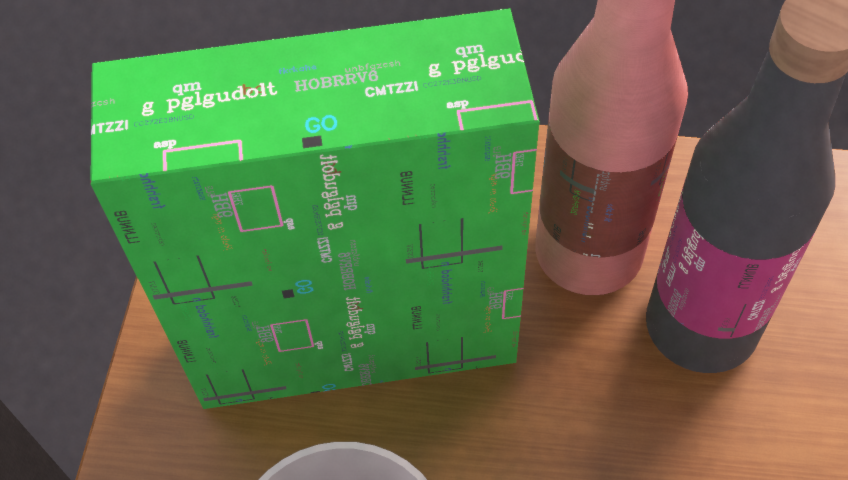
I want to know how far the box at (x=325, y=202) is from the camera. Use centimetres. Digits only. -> 42.9
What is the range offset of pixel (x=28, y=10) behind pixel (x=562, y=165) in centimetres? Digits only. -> 141.2
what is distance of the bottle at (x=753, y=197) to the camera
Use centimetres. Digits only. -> 44.9
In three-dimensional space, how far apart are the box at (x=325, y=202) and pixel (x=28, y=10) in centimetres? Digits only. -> 167.9
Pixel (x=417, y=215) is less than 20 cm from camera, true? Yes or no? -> No.
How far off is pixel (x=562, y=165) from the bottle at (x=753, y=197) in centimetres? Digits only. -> 9.9
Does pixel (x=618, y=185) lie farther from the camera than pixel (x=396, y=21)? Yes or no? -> No.
